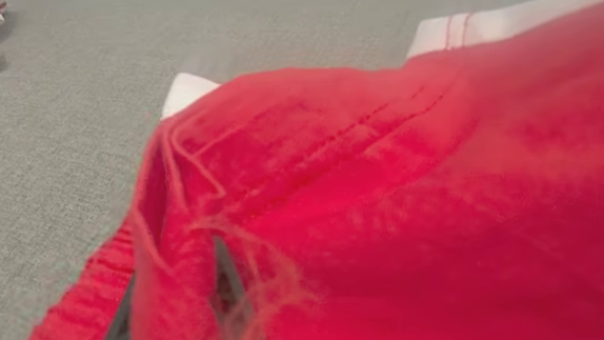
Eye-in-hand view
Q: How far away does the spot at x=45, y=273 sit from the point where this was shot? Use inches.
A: 6.3 inches
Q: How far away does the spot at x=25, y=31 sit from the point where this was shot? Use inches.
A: 12.7 inches
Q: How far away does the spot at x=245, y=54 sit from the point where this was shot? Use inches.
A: 9.8 inches
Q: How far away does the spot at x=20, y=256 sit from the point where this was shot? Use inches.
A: 6.6 inches
